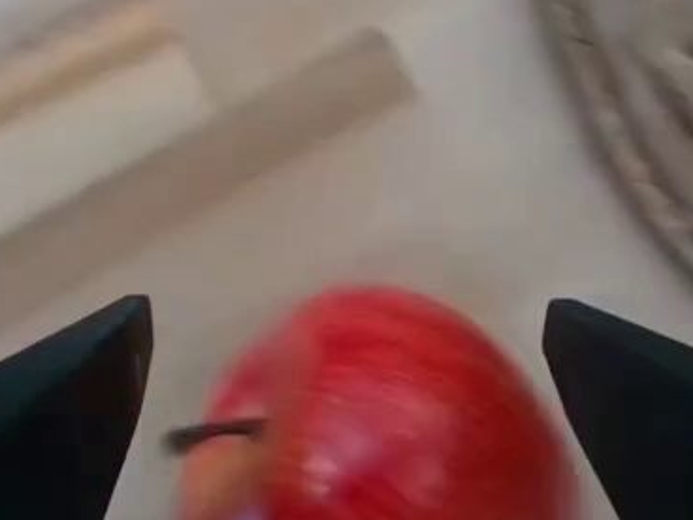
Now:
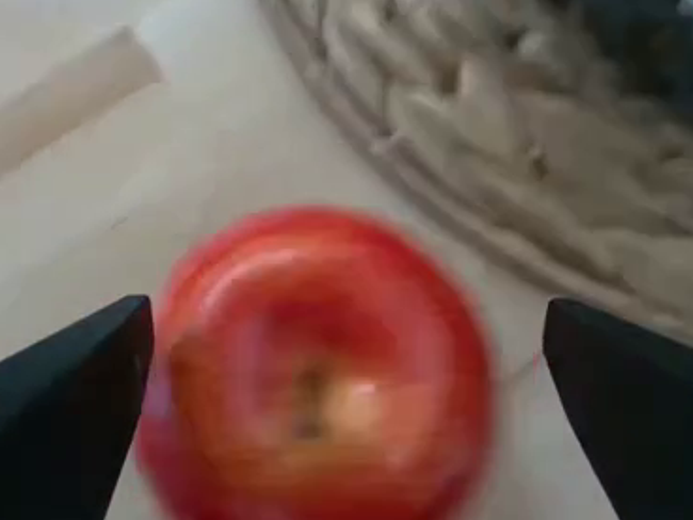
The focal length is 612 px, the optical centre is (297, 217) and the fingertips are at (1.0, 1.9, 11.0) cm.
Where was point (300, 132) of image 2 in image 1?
[573, 191]
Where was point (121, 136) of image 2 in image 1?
[364, 164]
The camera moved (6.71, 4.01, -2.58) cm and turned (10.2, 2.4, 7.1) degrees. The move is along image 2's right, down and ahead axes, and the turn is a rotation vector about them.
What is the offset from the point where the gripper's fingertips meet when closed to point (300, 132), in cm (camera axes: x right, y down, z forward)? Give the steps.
In image 1: (573, 191)
Lens distortion: small
With the camera's turn undone = (573, 191) rotated by (-10.2, -2.4, -7.1) degrees = (545, 268)
Parallax in x = 545 - 300 = 245 px
Pixels from centre = 545 - 297 = 248 px
Depth = (focal length * move right - pixels from centre * move ahead) / parallax = (612 * 6.71 - 248 * (-2.58)) / 245 = (4106.52 - (-639.84)) / 245 = 4746.36 / 245 = 19.4 cm
Right of the camera = (x - centre x) * depth / focal length = (300 - 297) * 19.4 / 612 = 0.1 cm
Down from the camera = (y - centre y) * depth / focal length = (132 - 217) * 19.4 / 612 = -2.7 cm
Offset = (right, down, depth) - fingertips = (0.1, -2.7, 19.4) - (1.0, 1.9, 11.0) = (-0.9, -4.6, 8.4) cm
Between the fingers? no
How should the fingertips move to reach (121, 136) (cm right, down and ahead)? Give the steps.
In image 1: (364, 164)
Lens distortion: small
With the camera's turn undone = (364, 164) rotated by (-10.2, -2.4, -7.1) degrees = (338, 267)
Parallax in x = 338 - 121 = 217 px
Pixels from centre = 338 - 297 = 41 px
Depth = (focal length * move right - pixels from centre * move ahead) / parallax = (612 * 6.71 - 41 * (-2.58)) / 217 = (4106.52 - (-105.78)) / 217 = 4212.3 / 217 = 19.4 cm
Right of the camera = (x - centre x) * depth / focal length = (121 - 297) * 19.4 / 612 = -5.6 cm
Down from the camera = (y - centre y) * depth / focal length = (136 - 217) * 19.4 / 612 = -2.6 cm
Offset = (right, down, depth) - fingertips = (-5.6, -2.6, 19.4) - (1.0, 1.9, 11.0) = (-6.6, -4.5, 8.4) cm
Between the fingers? no
